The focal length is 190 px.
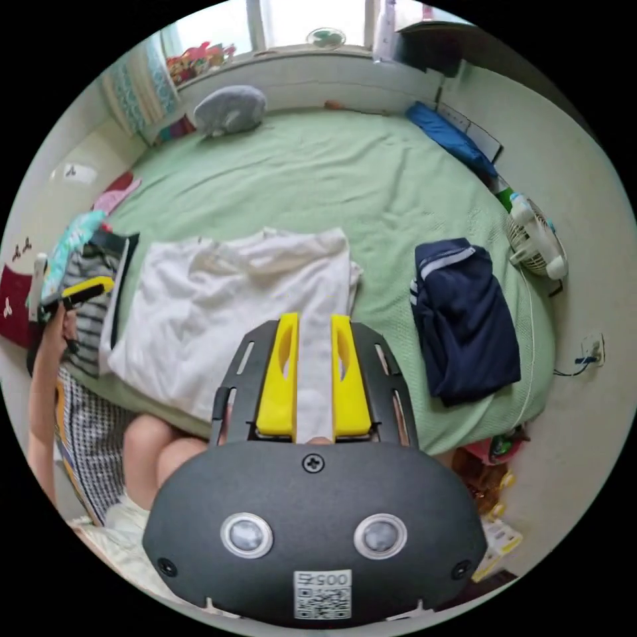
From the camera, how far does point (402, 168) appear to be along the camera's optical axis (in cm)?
47.0

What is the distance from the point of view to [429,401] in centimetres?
29.6

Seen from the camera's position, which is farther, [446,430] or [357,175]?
[357,175]

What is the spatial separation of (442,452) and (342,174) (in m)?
0.762

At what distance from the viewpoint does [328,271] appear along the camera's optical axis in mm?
342

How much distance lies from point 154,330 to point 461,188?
1.046 metres

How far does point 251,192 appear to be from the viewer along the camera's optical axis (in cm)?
43.9

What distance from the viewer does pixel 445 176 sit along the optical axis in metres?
0.469

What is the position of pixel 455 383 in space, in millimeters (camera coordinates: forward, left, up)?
(260, -234, -106)

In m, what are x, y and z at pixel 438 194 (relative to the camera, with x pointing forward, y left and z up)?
(0.436, -0.377, 0.407)

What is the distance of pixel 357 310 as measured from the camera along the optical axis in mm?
333

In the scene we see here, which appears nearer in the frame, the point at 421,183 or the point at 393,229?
the point at 393,229

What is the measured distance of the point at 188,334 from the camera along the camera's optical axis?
0.334 metres

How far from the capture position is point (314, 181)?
1.445 feet

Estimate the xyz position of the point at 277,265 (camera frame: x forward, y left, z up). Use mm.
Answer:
(347, 85, 111)

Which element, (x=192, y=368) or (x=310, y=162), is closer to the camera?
(x=192, y=368)

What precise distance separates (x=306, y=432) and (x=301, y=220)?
44.1 centimetres

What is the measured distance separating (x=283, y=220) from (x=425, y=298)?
35.6 centimetres

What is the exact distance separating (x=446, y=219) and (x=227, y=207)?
61.9 cm

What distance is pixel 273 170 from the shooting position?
1.567ft

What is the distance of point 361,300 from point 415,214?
1.024ft
